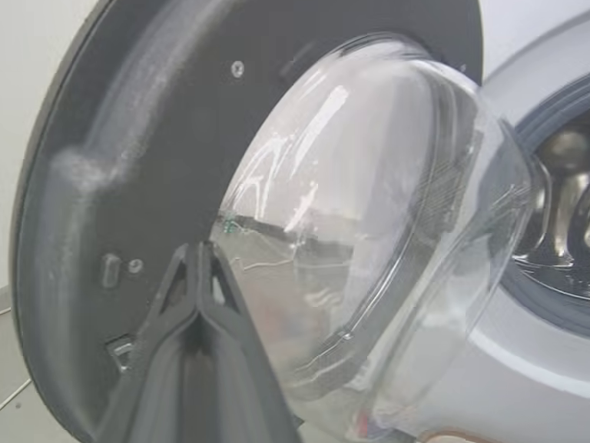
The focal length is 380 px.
Camera-to-point <495, 74> range, in cm? Reply in plain English.

Its depth is about 46.9 centimetres.

Camera-to-point <551, 425> range, in cm? Reply in plain English.

Its depth is about 59.4 centimetres.

Camera-to-point <550, 168> range, in cm? Reply in plain English.

Its depth is about 49.7 centimetres.

Camera-to-point <134, 100> range, in cm? Reply in plain English.

Its depth is about 12.4 centimetres.

Camera-to-point <121, 85> range, in cm? Reply in plain English.

Its depth is about 12.4 centimetres.

Camera-to-point <441, 398> range, in cm? Reply in plain English.

Its depth is about 64.3 centimetres.

Measure how far point <222, 78> and point <441, 398> are from each other. (in cm) Reply in plain English.

Close to 65.5 centimetres.

How far is point <222, 78> from where the picture was taken, in cm? Reply in plain English.

That's 14.4 centimetres.

